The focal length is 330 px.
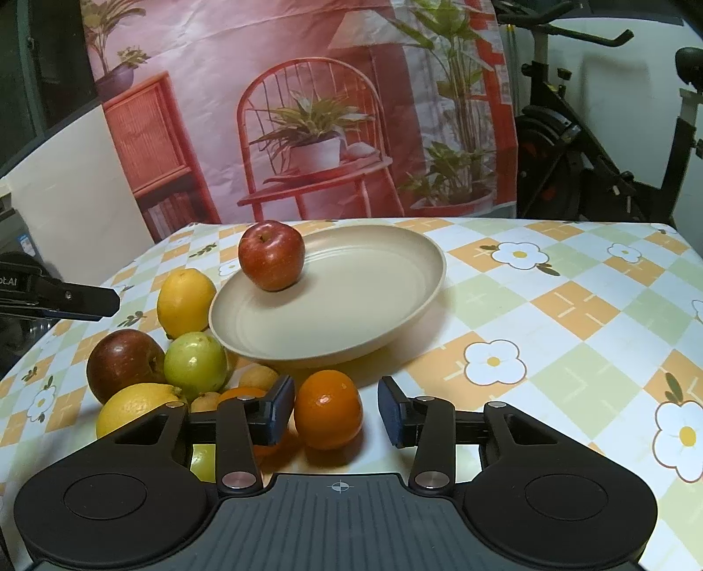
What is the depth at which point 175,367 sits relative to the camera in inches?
7.62

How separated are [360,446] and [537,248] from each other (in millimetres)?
250

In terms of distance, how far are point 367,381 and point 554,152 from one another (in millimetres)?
1128

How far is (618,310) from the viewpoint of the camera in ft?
0.58

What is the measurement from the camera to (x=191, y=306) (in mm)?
263

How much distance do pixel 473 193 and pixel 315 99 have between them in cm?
61.1

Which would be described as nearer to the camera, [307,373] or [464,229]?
[307,373]

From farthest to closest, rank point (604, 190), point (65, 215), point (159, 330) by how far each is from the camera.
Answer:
1. point (65, 215)
2. point (604, 190)
3. point (159, 330)

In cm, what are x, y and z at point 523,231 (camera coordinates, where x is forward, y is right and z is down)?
(30.8, 20.2, -8.2)

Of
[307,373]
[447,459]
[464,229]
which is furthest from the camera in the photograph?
[464,229]

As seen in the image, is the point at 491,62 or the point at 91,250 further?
the point at 91,250

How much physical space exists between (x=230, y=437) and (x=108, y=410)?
0.12 metres

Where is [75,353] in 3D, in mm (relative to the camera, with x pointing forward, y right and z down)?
(318, -334, 59)

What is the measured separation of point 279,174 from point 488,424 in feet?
2.90

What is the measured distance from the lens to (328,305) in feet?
0.88

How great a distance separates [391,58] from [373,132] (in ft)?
0.80

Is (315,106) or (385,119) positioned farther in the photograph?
(385,119)

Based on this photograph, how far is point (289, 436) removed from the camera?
0.17m

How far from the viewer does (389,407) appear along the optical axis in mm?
116

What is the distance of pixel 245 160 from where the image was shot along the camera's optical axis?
798 millimetres

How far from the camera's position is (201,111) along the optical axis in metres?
0.69

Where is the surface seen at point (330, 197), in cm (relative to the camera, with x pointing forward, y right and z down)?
(91.6, -1.9, -31.7)

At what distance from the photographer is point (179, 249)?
52.6 centimetres
